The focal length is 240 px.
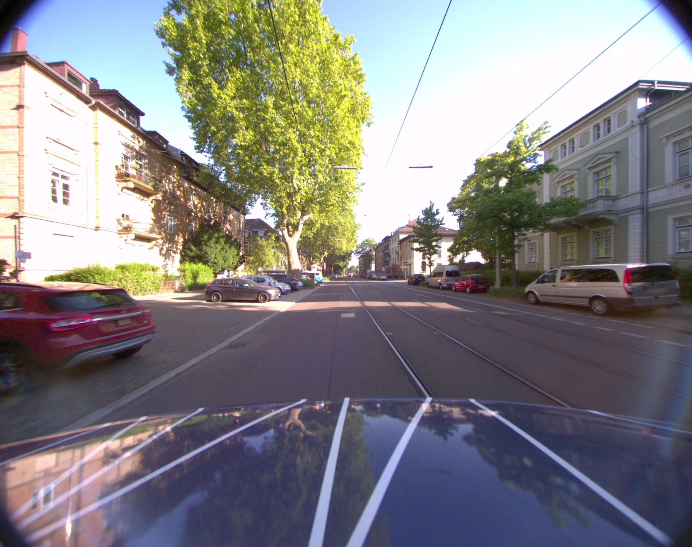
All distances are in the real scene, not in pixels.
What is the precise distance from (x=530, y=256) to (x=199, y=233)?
32.2m

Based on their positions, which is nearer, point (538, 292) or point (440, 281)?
point (538, 292)

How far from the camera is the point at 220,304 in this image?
1399cm

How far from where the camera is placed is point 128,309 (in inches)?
174

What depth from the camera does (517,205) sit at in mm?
12546

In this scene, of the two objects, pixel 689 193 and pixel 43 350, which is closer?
pixel 43 350

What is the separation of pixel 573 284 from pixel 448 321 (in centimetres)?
633

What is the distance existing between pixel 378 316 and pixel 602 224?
16579 mm

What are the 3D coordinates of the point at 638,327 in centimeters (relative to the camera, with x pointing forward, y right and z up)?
(769, 921, -163)

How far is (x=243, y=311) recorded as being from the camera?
11610 mm

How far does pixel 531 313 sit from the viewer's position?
990 cm

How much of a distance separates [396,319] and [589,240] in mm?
16483

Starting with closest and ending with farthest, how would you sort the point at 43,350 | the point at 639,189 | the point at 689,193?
the point at 43,350 < the point at 689,193 < the point at 639,189

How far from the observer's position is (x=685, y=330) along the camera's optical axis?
23.4ft

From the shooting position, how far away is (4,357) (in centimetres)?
317

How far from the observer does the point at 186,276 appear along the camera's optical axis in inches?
808

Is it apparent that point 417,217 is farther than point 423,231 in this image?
No

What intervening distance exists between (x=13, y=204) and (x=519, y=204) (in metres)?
26.9

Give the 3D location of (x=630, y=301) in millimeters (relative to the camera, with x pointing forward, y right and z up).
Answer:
(8226, 9579, -851)

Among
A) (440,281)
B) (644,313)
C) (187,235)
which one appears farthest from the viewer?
(187,235)

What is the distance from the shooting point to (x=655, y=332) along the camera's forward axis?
7010 millimetres

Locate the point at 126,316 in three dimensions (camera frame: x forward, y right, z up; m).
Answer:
(4.22, -3.84, -0.70)

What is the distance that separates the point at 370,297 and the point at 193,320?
1048 cm
